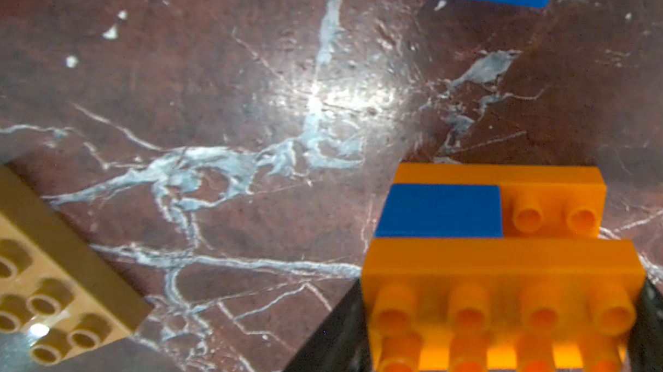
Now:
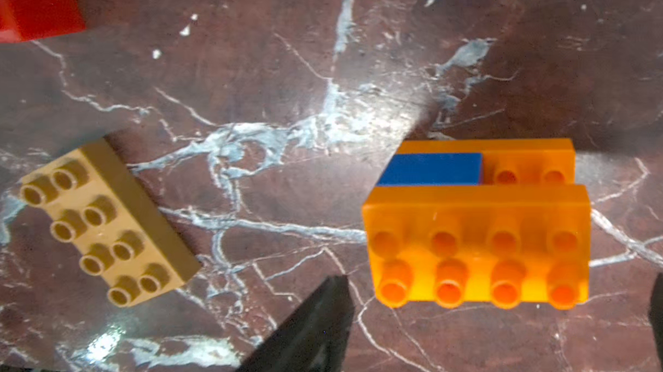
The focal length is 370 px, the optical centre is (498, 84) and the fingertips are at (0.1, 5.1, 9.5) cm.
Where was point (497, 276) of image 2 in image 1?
[525, 345]
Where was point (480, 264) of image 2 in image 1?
[505, 332]
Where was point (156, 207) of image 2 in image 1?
[87, 245]
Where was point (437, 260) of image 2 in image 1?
[454, 333]
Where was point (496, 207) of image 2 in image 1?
[531, 275]
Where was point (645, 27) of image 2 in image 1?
out of view
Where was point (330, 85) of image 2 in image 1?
[311, 103]
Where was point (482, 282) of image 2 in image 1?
[506, 347]
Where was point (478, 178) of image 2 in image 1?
[500, 225]
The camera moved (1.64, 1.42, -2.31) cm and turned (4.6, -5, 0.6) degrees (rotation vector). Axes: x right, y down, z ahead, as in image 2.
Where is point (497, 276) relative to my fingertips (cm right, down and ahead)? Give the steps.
Match in image 1: (525, 345)
Lens distortion: small
Corrected for the turn = (525, 345) rotated by (-4.6, 5, -0.6) degrees = (564, 395)
Parallax in y = 395 - 276 = 119 px
Pixels from centre = 395 - 84 = 311 px
Depth = (focal length · move down - pixels from centre · move ahead) / parallax = (370 · 1.42 - 311 · (-2.31)) / 119 = (525.4 - (-718.41)) / 119 = 1243.81 / 119 = 10.5 cm
Right of the camera ≈ 0.0 cm
Down from the camera ≈ 5.1 cm
Offset = (right, down, depth) - fingertips = (0.0, 5.1, 10.5) - (0.1, 5.1, 9.5) = (-0.1, 0.0, 1.0) cm
Between the fingers? maybe
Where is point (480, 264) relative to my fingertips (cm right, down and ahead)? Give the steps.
Match in image 1: (505, 332)
Lens distortion: small
Corrected for the turn = (505, 332) rotated by (-4.6, 5, -0.6) degrees = (542, 379)
Parallax in y = 379 - 264 = 115 px
Pixels from centre = 379 - 84 = 295 px
Depth = (focal length · move down - pixels from centre · move ahead) / parallax = (370 · 1.42 - 295 · (-2.31)) / 115 = (525.4 - (-681.45)) / 115 = 1206.85 / 115 = 10.5 cm
Right of the camera ≈ -0.5 cm
Down from the camera ≈ 4.8 cm
Offset = (right, down, depth) - fingertips = (-0.5, 4.8, 10.5) - (0.1, 5.1, 9.5) = (-0.6, -0.3, 1.0) cm
Between the fingers? maybe
